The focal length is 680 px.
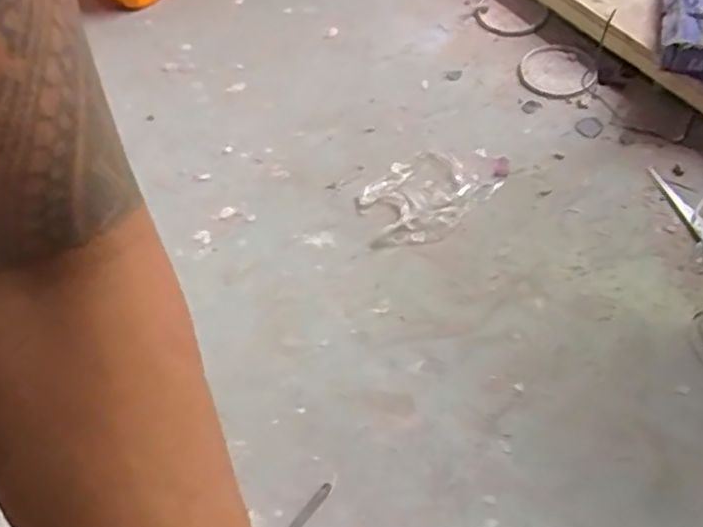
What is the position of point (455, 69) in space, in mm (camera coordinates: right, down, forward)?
(209, -387, 1359)

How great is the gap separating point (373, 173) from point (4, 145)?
1039 mm

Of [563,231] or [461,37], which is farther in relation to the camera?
[461,37]

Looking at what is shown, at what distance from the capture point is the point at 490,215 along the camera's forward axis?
116.0cm

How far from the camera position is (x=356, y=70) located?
4.693 ft

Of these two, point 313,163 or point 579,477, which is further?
point 313,163

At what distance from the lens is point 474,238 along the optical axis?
3.762 feet

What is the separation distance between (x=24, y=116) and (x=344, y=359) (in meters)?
0.84

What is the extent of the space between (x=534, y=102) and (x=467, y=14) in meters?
0.30

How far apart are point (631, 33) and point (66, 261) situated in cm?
125.9

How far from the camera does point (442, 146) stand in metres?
1.25

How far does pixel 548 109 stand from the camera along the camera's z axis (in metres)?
1.26

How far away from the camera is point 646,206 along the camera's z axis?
111.8cm

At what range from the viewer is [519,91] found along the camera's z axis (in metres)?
1.31

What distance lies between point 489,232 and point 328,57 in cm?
57.4

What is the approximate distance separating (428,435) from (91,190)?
2.514 feet

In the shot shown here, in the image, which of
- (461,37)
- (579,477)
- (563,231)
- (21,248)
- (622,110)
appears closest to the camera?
(21,248)

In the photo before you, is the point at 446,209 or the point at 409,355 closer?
the point at 409,355

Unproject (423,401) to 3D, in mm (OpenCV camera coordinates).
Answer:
(102, 195, 956)

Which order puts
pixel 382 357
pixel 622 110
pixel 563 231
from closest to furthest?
pixel 382 357 → pixel 563 231 → pixel 622 110

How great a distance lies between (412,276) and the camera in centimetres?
111.2

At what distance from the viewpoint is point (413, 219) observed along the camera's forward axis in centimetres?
115.7

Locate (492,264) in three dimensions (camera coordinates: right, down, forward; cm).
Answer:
(23.3, 0.2, 111.2)
